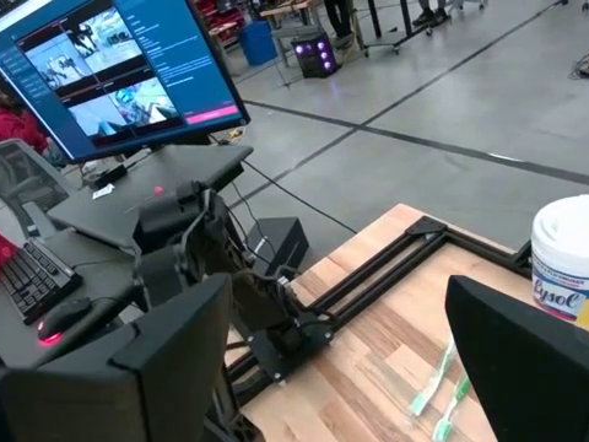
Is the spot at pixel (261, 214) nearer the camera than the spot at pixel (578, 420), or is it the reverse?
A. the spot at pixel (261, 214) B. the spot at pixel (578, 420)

B

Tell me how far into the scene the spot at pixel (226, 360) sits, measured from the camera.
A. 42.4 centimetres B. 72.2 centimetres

B

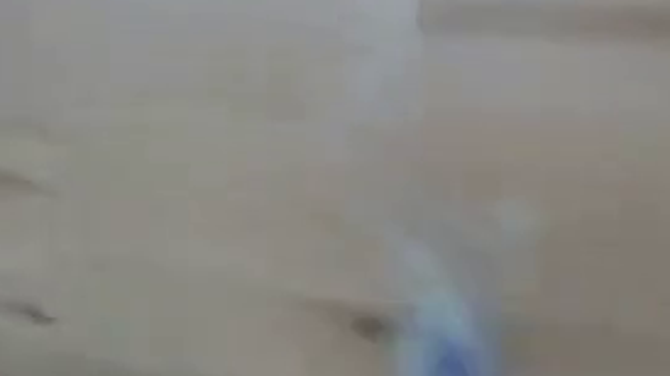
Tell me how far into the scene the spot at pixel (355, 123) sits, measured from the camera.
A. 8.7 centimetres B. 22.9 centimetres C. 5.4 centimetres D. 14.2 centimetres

D

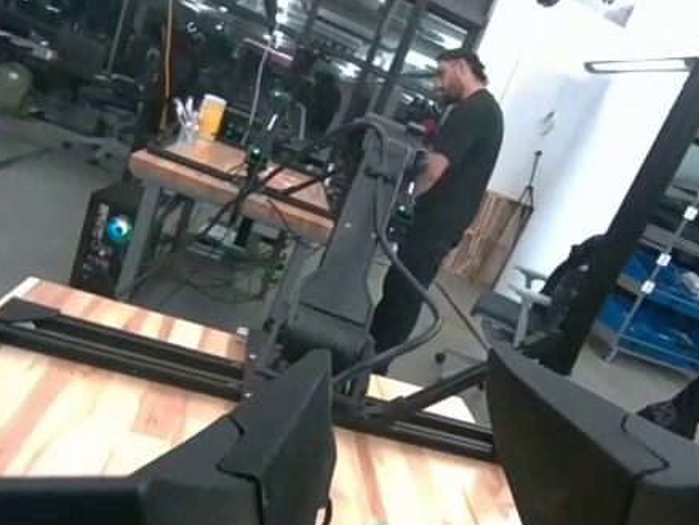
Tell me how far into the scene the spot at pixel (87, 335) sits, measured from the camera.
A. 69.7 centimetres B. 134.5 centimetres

A

